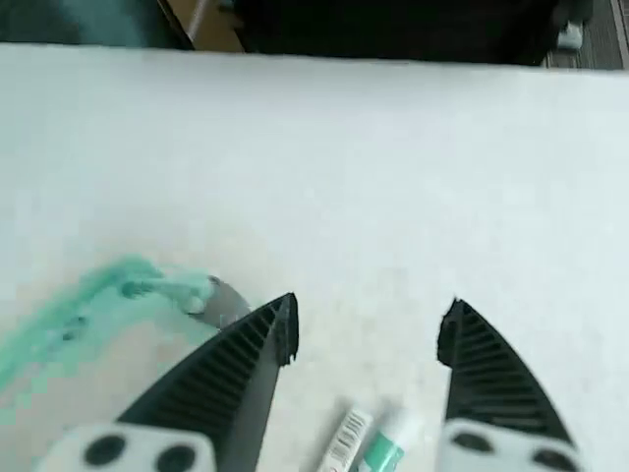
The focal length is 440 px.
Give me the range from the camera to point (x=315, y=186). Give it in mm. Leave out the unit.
390
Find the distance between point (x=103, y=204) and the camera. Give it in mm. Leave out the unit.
403
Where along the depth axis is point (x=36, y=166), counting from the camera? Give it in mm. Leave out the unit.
431
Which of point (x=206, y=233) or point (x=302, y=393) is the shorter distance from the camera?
point (x=302, y=393)
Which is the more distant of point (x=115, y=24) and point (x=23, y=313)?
point (x=115, y=24)
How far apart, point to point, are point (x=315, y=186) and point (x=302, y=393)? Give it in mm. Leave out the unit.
174
